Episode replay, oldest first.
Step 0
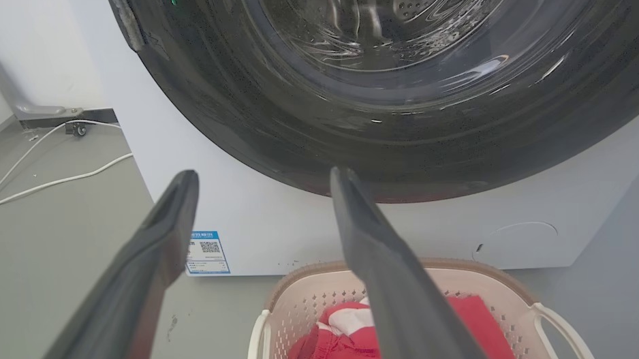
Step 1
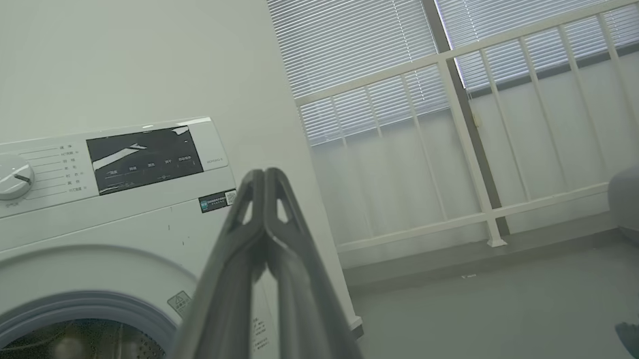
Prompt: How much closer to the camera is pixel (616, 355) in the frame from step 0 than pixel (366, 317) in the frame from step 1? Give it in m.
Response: 1.024

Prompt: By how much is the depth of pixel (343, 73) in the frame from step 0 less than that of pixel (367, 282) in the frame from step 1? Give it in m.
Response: 1.426

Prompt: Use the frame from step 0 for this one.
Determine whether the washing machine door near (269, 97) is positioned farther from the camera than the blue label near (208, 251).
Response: No.

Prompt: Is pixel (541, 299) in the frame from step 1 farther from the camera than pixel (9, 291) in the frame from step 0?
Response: Yes.

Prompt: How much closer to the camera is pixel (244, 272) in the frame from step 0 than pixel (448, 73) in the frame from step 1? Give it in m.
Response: 1.261

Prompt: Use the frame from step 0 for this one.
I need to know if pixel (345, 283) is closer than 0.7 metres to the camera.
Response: Yes.

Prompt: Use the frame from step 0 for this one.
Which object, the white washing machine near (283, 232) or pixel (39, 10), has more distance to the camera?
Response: pixel (39, 10)

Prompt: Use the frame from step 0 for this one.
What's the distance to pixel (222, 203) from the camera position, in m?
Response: 0.431

